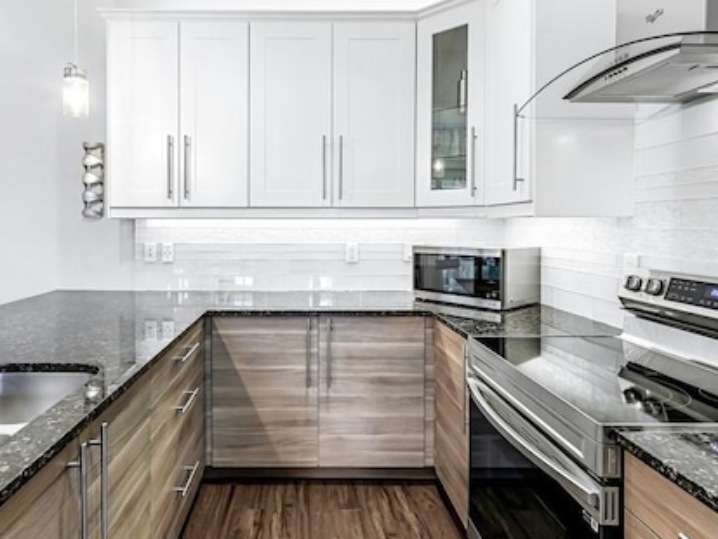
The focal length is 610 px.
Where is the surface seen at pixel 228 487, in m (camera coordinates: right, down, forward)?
(-0.63, 1.05, 2.97)

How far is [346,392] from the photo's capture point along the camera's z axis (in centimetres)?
298

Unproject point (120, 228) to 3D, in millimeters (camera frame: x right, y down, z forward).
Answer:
(-1407, -241, 3495)

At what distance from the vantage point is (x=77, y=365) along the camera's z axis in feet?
5.40

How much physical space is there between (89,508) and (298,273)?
2.33 metres

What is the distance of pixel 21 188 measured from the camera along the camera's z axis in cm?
346

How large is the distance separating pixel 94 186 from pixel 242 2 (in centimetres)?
143

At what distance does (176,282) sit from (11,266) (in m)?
1.02

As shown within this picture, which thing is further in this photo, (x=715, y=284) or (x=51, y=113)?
(x=51, y=113)

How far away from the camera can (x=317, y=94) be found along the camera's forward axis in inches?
127

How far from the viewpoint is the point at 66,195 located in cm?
348

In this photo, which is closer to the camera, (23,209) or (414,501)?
(414,501)

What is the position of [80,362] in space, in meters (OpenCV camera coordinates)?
(-0.78, 0.26, 1.67)

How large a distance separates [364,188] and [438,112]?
1.82 ft

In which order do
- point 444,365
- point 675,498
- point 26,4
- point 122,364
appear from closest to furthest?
point 675,498
point 122,364
point 444,365
point 26,4

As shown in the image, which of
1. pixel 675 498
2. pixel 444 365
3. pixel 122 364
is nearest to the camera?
pixel 675 498

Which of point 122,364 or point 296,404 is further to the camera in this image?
point 296,404

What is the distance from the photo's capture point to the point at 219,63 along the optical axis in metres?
3.16

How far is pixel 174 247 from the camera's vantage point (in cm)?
351

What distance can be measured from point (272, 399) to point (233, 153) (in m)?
1.29

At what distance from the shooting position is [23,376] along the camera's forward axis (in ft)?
5.36

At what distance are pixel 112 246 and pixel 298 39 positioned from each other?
5.28ft

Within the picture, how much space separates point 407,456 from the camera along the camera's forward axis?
119 inches
